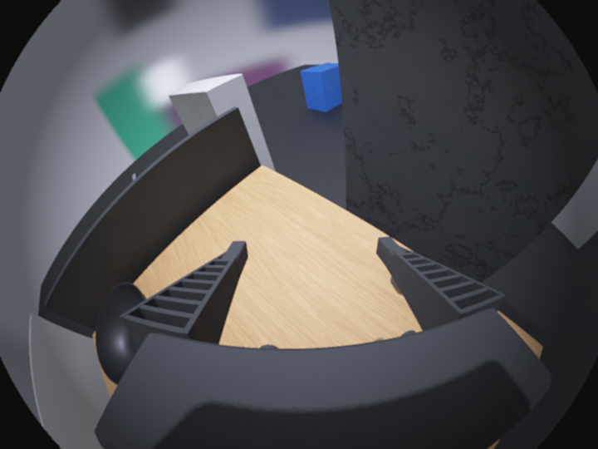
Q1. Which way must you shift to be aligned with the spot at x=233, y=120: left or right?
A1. left

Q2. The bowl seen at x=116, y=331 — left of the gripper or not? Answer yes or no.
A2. yes

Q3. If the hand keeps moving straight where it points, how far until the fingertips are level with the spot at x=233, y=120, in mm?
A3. ~321 millimetres

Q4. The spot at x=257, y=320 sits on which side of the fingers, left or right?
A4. left

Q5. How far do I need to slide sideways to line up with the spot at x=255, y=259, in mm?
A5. 77 millimetres left

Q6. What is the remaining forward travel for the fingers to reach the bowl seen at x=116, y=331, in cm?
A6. ~5.9 centimetres

